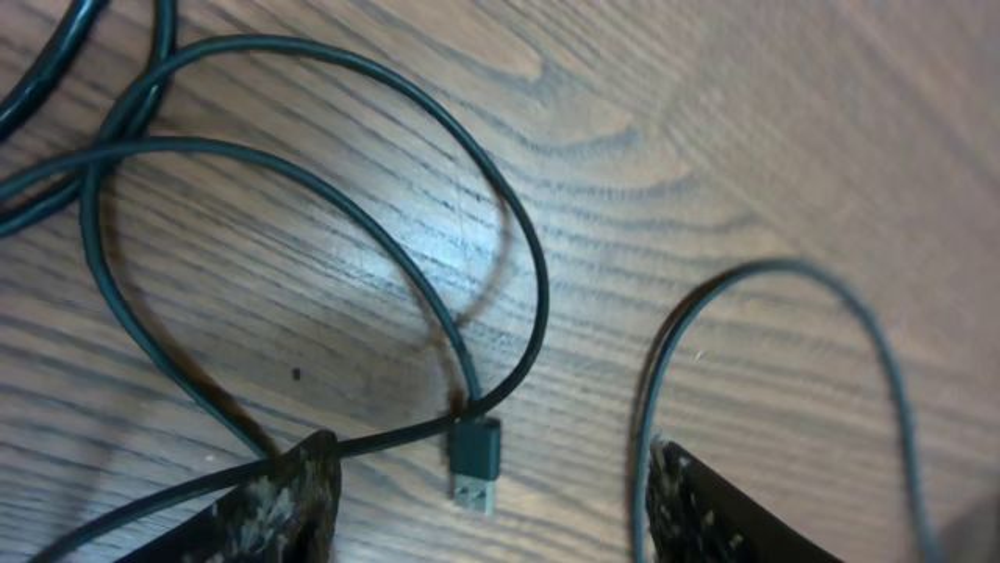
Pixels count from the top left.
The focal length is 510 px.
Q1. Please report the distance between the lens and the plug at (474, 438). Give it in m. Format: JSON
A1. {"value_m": 0.150}

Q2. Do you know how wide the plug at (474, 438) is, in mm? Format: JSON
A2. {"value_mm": 15}

